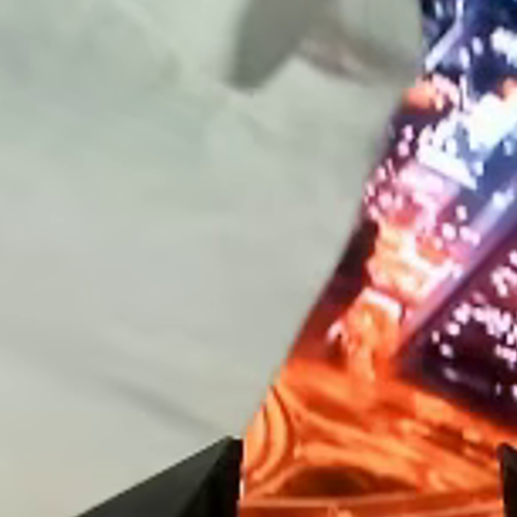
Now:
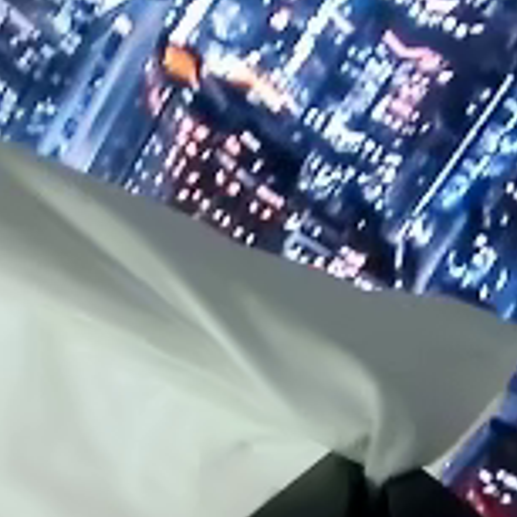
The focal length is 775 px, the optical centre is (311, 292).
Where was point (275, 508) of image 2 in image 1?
on the gripper
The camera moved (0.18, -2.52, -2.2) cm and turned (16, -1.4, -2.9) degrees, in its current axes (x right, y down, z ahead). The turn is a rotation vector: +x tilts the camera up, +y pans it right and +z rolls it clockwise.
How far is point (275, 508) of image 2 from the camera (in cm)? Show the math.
Same point in image 1: it moves with the camera, so can't triangulate
Estimated depth ≈ 12.1 cm
